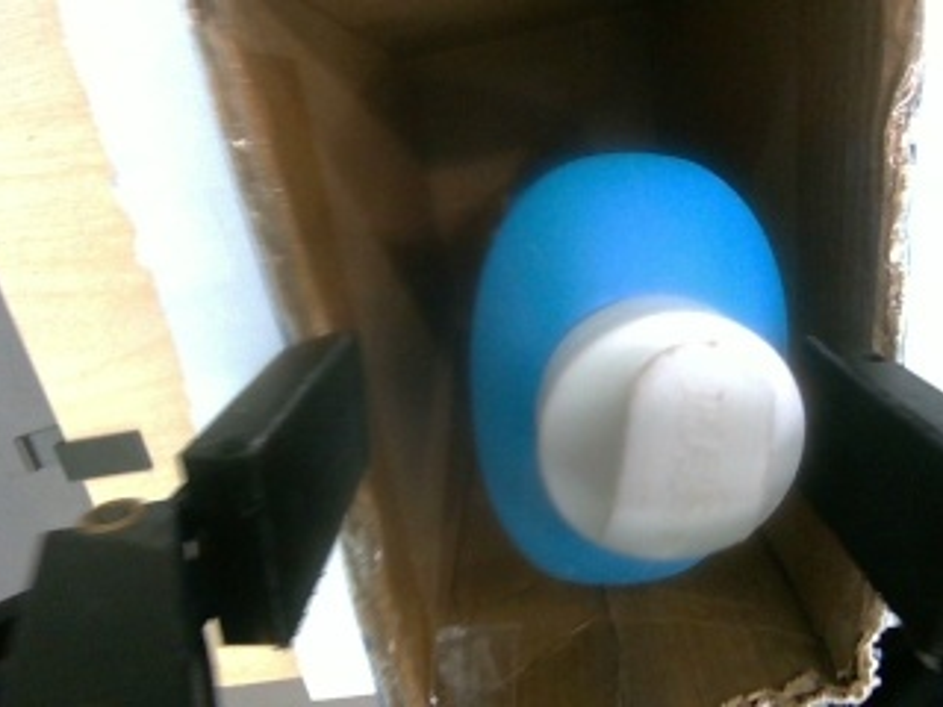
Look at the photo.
In the real world, how wide is the white cap (cm)? Digits only. 3.0
Work out how far the box is from the camera's viewpoint. (Unit: cm) Digits only. 15.5
Straight-line distance, the box near 366,157 to the white cap near 670,405 (cm)? Digits only. 11.5
